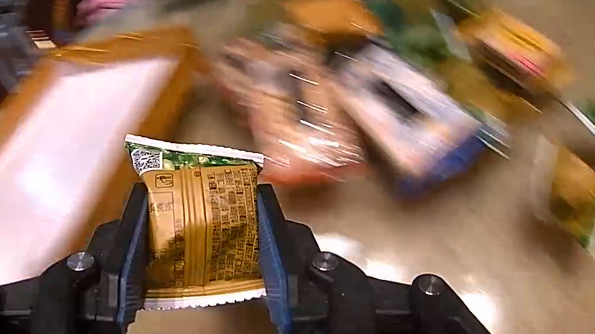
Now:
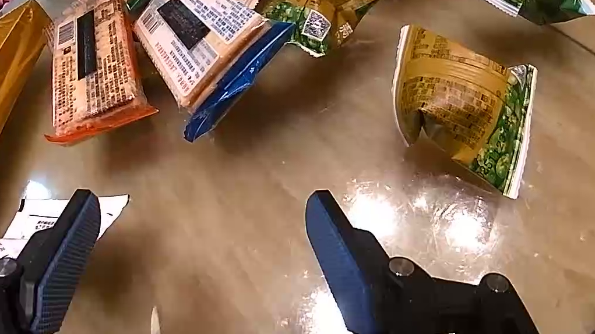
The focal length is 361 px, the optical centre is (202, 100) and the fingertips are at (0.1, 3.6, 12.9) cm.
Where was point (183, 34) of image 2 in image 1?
[397, 113]
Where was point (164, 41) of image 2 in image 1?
[380, 114]
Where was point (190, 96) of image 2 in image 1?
[415, 166]
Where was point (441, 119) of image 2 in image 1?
[573, 208]
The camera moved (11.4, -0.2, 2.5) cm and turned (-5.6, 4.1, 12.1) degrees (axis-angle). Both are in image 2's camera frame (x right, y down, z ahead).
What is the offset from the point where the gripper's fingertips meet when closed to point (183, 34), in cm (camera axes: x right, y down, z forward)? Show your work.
Match in image 1: (397, 113)
Lens distortion: too large to triangulate
Estimated depth ~ 18.3 cm
Right of the camera = (x - centre x) * depth / focal length = (183 - 202) * 18.3 / 361 = -1.0 cm
Down from the camera = (y - centre y) * depth / focal length = (34 - 100) * 18.3 / 361 = -3.3 cm
Offset = (right, down, depth) - fingertips = (-1.0, -3.3, 18.3) - (0.1, 3.6, 12.9) = (-1.1, -6.9, 5.4) cm
Between the fingers? no
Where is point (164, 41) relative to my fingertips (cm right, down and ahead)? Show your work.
Match in image 1: (380, 114)
Lens distortion: too large to triangulate
Estimated depth ~ 19.5 cm
Right of the camera = (x - centre x) * depth / focal length = (164 - 202) * 19.5 / 361 = -2.1 cm
Down from the camera = (y - centre y) * depth / focal length = (41 - 100) * 19.5 / 361 = -3.2 cm
Offset = (right, down, depth) - fingertips = (-2.1, -3.2, 19.5) - (0.1, 3.6, 12.9) = (-2.2, -6.8, 6.6) cm
Between the fingers? no
